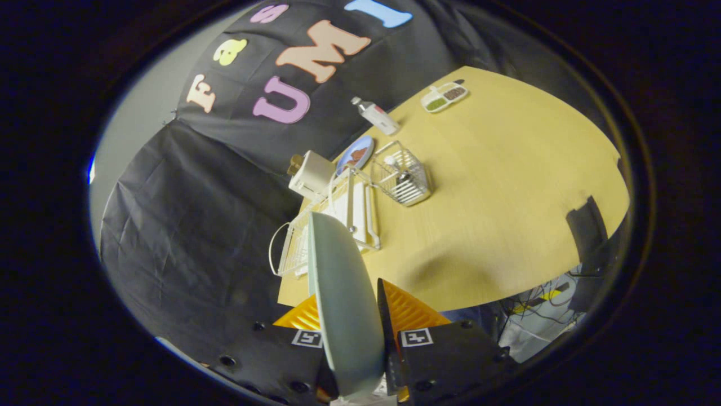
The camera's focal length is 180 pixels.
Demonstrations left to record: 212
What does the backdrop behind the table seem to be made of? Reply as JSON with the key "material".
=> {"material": "fabric"}
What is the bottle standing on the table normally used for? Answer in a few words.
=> Holding liquid
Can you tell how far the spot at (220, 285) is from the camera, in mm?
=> 643 mm
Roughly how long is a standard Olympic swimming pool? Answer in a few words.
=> About 50 metres
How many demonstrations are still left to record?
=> There are 212 demonstrations left to record.
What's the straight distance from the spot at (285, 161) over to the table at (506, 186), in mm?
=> 1180 mm
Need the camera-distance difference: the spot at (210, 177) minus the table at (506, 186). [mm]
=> 553 mm
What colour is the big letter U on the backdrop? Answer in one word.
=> Purple
